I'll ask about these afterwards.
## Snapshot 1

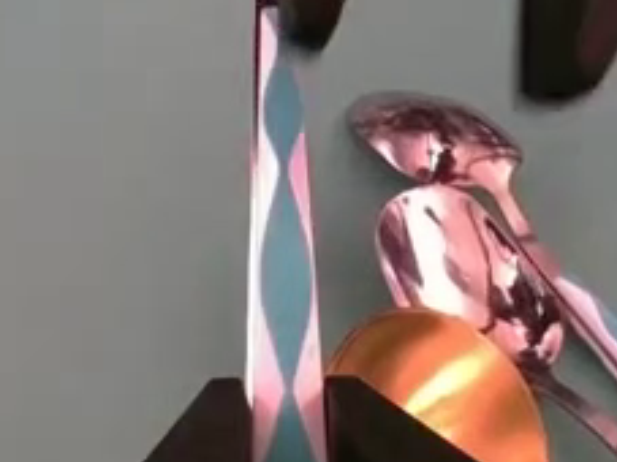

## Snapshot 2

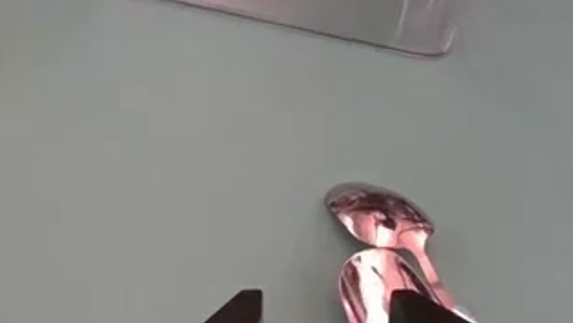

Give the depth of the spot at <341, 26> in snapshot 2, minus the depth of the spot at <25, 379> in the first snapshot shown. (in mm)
195 millimeters
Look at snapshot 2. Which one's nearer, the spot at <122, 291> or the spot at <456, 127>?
the spot at <122, 291>
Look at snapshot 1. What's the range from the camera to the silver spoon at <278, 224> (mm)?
about 113 millimeters
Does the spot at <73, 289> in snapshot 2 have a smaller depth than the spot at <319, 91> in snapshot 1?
yes
